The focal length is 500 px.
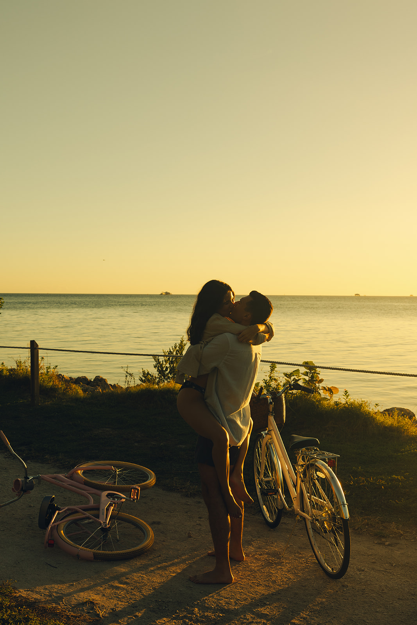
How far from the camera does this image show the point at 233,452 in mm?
3641

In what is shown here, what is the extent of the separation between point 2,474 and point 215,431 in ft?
12.4

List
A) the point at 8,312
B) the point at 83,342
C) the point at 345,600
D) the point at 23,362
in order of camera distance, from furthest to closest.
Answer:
the point at 8,312
the point at 83,342
the point at 23,362
the point at 345,600

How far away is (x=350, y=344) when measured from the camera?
31.2 m

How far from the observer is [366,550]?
4.11 meters

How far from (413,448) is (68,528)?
4627 millimetres

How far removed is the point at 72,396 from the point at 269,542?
256 inches

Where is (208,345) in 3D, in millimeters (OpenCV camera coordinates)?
(3, 219, 3301)

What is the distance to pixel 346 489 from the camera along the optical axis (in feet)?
17.7

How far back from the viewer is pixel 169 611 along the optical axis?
10.3 feet

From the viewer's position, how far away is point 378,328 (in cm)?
4728

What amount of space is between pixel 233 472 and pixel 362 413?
4.59 metres

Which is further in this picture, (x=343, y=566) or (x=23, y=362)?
(x=23, y=362)

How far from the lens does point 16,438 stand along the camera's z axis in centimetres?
743

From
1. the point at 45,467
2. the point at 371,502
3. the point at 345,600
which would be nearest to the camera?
the point at 345,600

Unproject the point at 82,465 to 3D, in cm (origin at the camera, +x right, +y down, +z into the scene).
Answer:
(-120, 145, 475)

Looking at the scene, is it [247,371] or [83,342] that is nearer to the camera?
[247,371]

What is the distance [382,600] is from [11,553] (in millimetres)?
2738

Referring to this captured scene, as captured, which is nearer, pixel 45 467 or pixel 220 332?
pixel 220 332

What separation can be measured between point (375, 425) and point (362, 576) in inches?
159

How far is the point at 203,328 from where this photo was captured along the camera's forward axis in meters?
3.38

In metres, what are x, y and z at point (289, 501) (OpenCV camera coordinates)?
(0.81, 1.90, 4.99)

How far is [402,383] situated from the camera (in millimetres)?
19141
